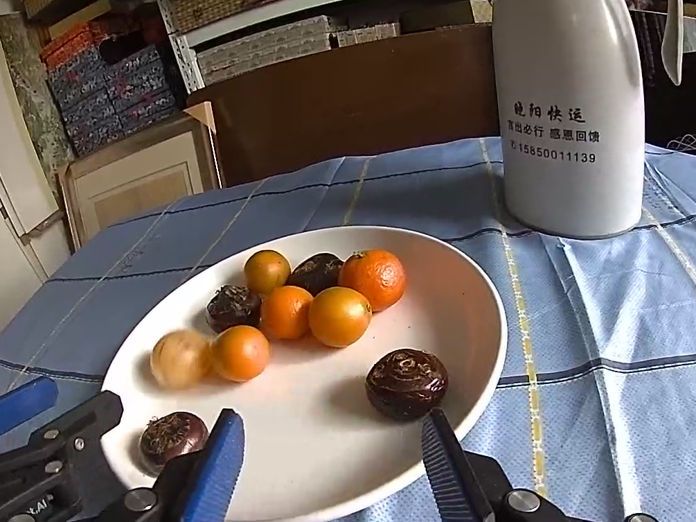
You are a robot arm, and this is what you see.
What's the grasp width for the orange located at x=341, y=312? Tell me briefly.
It's about 37 mm across.
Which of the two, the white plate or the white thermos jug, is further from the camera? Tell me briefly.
The white thermos jug is deeper.
